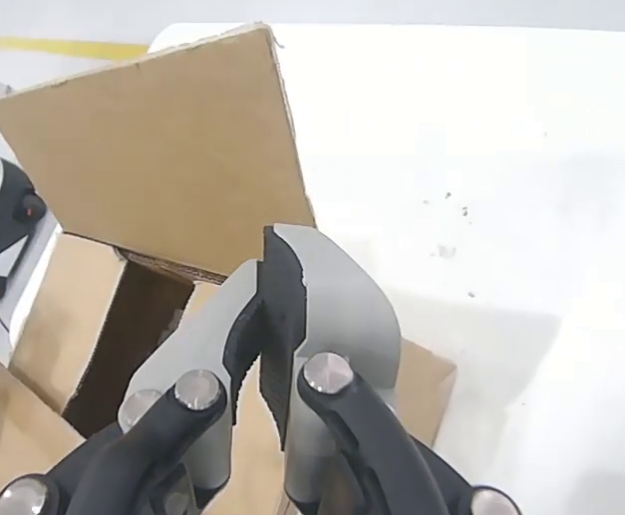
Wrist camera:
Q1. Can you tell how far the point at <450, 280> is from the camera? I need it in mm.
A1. 354 mm

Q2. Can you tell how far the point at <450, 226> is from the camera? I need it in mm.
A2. 368 mm

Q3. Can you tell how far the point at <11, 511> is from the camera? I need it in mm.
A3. 62 mm

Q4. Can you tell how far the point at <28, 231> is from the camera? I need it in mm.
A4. 1883 mm

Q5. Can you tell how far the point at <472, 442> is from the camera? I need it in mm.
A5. 310 mm

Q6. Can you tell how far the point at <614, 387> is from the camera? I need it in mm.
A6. 278 mm

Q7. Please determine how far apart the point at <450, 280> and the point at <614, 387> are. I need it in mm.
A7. 121 mm

